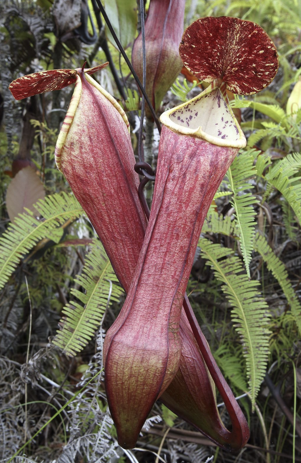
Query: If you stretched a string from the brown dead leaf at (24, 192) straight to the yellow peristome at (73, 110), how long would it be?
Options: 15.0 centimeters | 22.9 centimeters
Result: 22.9 centimeters
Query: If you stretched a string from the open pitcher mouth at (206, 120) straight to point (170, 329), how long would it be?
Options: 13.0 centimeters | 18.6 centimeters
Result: 13.0 centimeters
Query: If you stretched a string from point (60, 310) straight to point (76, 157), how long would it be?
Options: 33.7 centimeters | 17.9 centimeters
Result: 33.7 centimeters
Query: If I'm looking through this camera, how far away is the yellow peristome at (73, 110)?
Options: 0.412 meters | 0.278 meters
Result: 0.278 meters
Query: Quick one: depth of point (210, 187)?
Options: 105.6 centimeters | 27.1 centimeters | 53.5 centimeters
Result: 27.1 centimeters
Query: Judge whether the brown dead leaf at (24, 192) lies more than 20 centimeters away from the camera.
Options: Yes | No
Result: Yes
